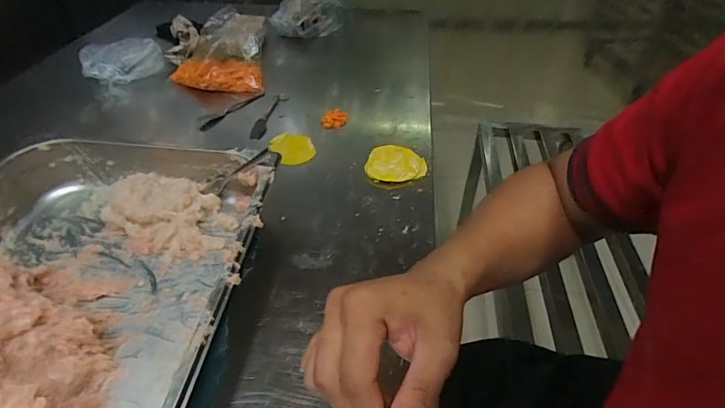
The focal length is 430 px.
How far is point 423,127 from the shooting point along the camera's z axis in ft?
9.380

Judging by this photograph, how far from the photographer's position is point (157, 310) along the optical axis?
1.377ft

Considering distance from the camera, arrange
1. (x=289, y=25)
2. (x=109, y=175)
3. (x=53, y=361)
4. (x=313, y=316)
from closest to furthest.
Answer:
(x=53, y=361), (x=313, y=316), (x=109, y=175), (x=289, y=25)

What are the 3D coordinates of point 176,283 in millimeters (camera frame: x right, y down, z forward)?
(-194, 83, 443)

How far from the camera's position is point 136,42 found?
779 mm

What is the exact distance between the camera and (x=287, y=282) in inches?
17.95

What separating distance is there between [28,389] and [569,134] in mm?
1190

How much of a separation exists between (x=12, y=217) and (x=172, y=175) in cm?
18.1

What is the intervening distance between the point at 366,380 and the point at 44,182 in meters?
0.516

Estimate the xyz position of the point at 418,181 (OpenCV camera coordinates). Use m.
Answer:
(0.079, -0.032, 0.593)

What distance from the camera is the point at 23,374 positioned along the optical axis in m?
0.324

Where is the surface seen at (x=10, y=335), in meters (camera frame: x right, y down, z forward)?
(-0.271, 0.101, 0.326)

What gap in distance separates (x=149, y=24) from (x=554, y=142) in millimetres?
1065

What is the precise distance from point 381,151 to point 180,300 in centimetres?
33.5

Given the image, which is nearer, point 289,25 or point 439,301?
point 439,301

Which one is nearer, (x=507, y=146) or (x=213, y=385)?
(x=213, y=385)

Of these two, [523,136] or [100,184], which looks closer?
[100,184]

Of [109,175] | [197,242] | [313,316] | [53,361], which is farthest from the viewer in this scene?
[109,175]

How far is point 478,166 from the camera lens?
3.888 feet

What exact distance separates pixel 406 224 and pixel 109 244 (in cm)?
34.4

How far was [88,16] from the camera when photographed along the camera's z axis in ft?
3.370

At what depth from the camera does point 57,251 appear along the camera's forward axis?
47.0 cm

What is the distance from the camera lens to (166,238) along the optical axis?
467 mm
